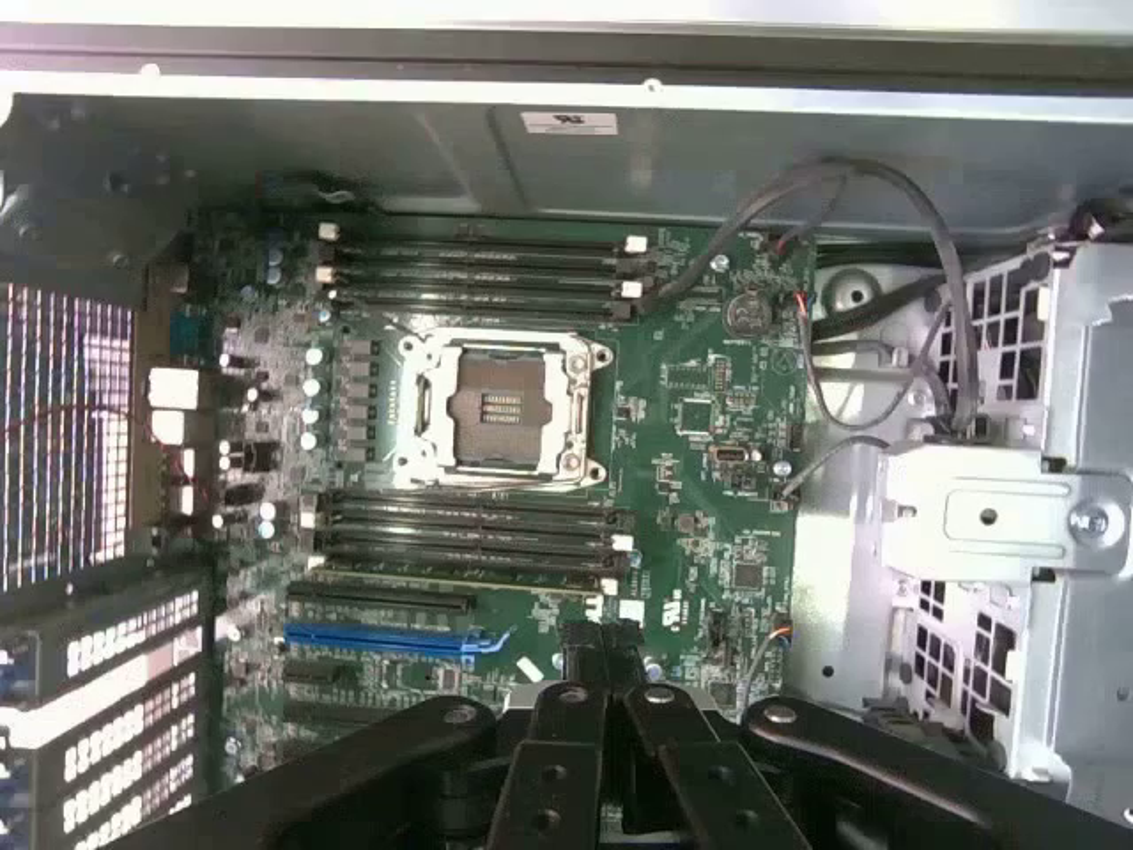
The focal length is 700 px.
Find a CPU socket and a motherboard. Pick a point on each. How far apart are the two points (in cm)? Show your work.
CPU socket: pixel (493, 408), depth ~ 33.2 cm
Motherboard: pixel (473, 452), depth ~ 33.4 cm
Difference in the image plane ~ 2.3 cm
Depth difference = 33.4 - 33.2 = 0.2 cm
Total distance = sqrt(difference in the image plane**2 + depth difference**2) = sqrt(2.3**2 + 0.2**2) = 2.3 cm
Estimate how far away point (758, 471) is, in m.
0.327
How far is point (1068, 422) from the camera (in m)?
0.240
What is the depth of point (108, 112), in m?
0.211
